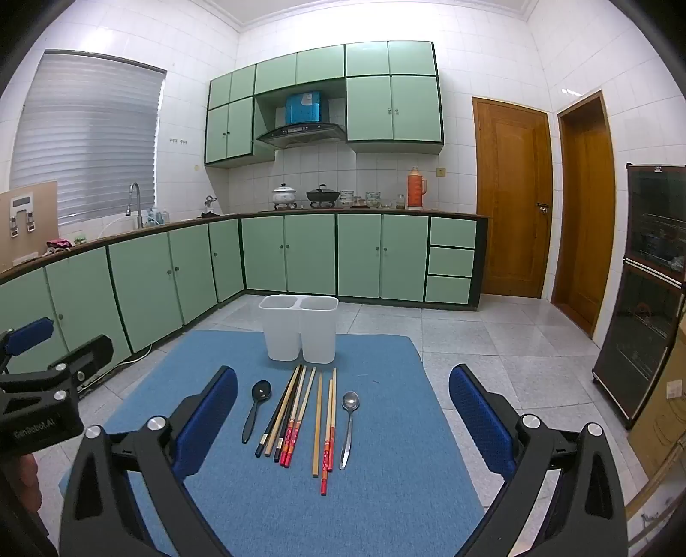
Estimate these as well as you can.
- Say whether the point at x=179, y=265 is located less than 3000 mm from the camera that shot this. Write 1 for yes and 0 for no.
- 1
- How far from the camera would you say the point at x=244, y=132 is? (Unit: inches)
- It's 81.0 in away.
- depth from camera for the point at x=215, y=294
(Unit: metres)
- It's 2.006 m away.
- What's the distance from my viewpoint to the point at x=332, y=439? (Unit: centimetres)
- Its depth is about 32.6 cm.
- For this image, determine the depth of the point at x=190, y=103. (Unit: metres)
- I'd say 1.801 m.
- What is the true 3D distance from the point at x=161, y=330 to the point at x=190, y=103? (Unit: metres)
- They're about 2.215 m apart.
